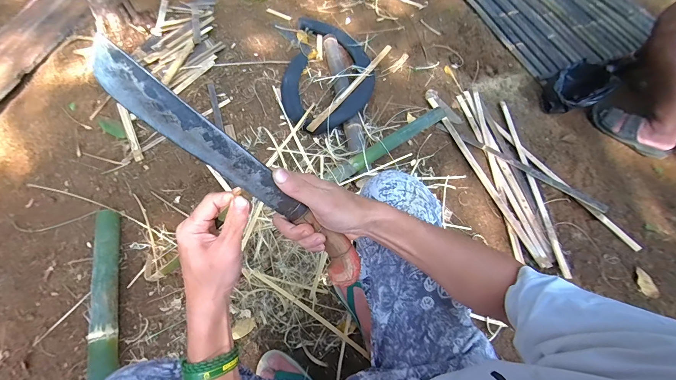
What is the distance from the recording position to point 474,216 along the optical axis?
0.980 metres

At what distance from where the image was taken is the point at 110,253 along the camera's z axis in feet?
2.656

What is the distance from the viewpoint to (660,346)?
0.208 metres

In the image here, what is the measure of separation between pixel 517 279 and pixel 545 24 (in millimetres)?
1725

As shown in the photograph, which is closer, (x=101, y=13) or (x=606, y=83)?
(x=101, y=13)

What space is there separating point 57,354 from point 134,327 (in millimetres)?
176

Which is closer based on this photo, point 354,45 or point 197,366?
point 197,366

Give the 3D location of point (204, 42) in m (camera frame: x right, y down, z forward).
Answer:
(-0.506, -0.561, 1.156)

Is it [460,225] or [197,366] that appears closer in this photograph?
[197,366]

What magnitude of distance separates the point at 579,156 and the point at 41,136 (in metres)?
1.868

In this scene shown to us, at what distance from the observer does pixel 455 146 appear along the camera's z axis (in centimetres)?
111.1

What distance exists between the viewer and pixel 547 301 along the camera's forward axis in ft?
1.035

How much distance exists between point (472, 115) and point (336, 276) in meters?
1.039

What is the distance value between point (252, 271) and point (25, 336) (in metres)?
0.563

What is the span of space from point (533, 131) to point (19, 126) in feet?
6.010

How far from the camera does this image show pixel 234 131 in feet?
3.362

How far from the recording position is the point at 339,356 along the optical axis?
2.475 feet

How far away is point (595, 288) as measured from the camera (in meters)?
0.886

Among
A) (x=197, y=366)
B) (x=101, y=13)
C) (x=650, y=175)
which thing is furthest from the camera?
(x=650, y=175)

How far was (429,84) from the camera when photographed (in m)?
1.264

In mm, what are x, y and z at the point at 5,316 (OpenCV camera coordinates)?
(-842, 321, 772)

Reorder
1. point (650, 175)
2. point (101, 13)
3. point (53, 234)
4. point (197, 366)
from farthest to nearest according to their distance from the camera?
point (650, 175), point (101, 13), point (53, 234), point (197, 366)

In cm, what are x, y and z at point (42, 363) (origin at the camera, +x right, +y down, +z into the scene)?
(-70.6, 41.3, 72.6)
